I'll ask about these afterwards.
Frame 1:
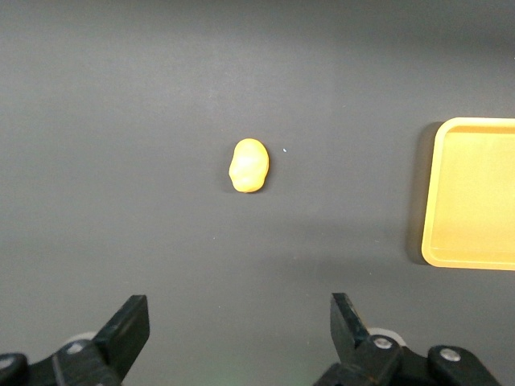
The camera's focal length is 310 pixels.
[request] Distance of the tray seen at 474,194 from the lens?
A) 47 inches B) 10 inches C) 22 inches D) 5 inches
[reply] C) 22 inches
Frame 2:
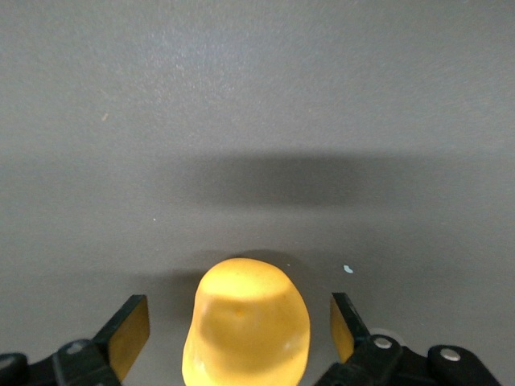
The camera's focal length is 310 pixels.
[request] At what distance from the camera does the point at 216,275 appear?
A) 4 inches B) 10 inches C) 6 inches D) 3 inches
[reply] C) 6 inches
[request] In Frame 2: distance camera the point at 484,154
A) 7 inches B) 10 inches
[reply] A) 7 inches
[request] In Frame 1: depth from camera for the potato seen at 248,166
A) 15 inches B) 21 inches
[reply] B) 21 inches
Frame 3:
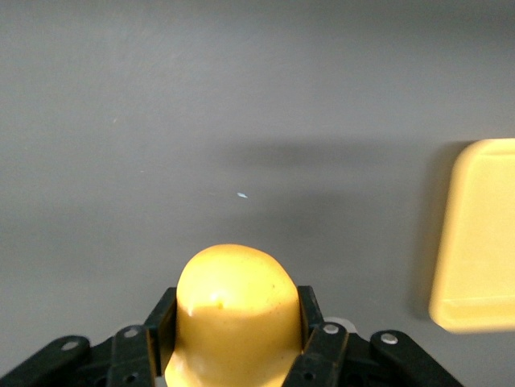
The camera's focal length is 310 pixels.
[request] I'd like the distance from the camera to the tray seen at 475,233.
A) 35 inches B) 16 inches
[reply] B) 16 inches
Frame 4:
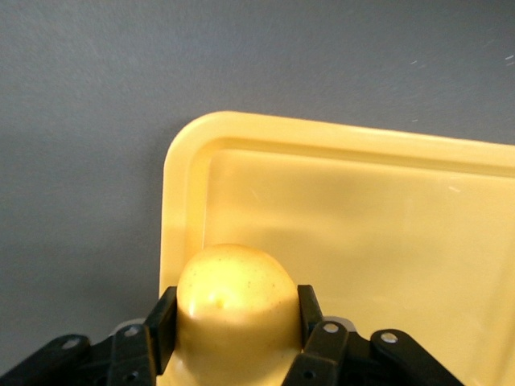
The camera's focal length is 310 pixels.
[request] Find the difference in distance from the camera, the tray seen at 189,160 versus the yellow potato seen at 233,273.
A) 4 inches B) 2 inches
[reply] B) 2 inches
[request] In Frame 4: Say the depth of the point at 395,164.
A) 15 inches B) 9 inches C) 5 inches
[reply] B) 9 inches
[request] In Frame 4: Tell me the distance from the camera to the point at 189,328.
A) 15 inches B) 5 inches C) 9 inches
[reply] B) 5 inches
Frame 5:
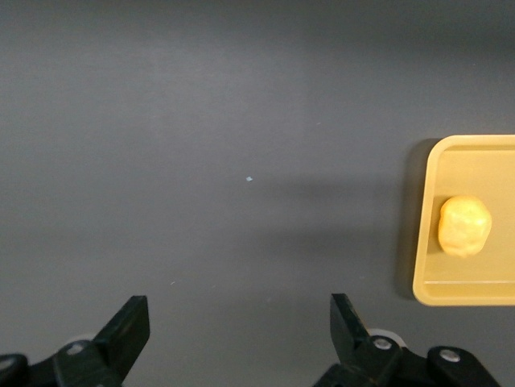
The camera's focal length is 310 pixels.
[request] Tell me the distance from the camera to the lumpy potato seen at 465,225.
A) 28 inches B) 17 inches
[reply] B) 17 inches
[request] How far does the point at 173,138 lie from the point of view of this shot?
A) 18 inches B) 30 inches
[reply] A) 18 inches
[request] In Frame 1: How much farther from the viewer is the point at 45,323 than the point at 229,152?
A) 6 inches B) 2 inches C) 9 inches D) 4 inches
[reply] D) 4 inches
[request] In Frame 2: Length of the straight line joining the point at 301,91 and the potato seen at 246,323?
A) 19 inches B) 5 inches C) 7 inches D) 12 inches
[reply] B) 5 inches
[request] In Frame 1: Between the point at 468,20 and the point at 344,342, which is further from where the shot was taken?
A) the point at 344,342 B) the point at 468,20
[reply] B) the point at 468,20
